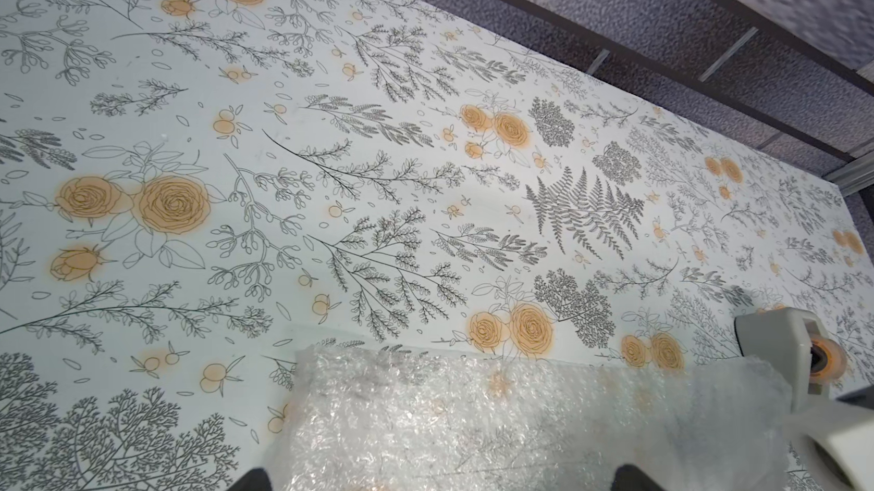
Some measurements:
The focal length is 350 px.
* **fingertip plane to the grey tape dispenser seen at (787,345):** 206 millimeters
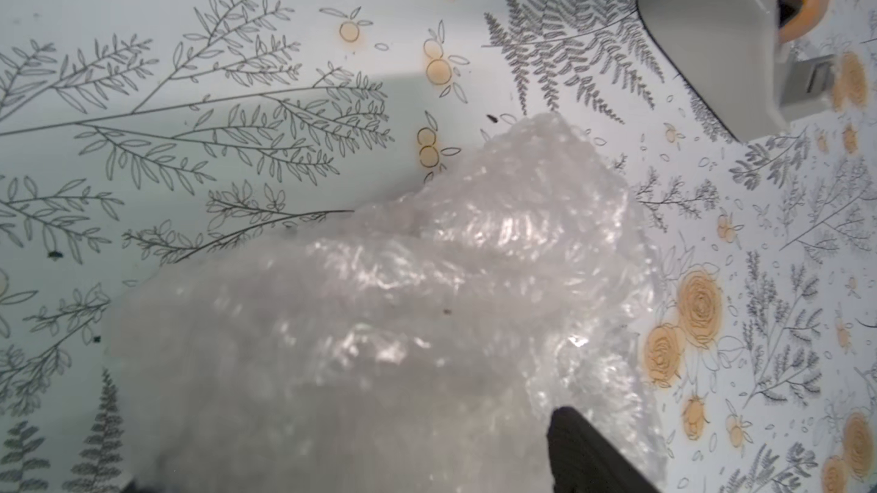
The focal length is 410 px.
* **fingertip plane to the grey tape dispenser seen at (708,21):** 173 millimeters
